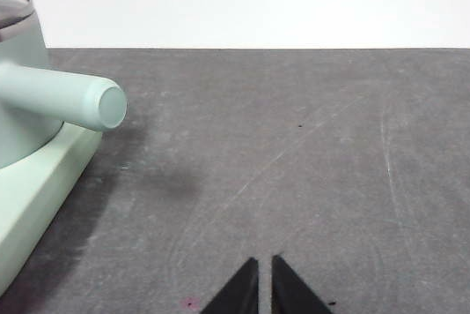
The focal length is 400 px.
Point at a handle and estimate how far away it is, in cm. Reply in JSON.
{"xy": [89, 101], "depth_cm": 22.4}
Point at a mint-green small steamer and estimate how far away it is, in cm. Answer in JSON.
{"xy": [32, 123], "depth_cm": 28.0}
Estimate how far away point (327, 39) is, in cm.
68.0
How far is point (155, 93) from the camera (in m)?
0.521
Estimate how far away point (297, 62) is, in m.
0.634
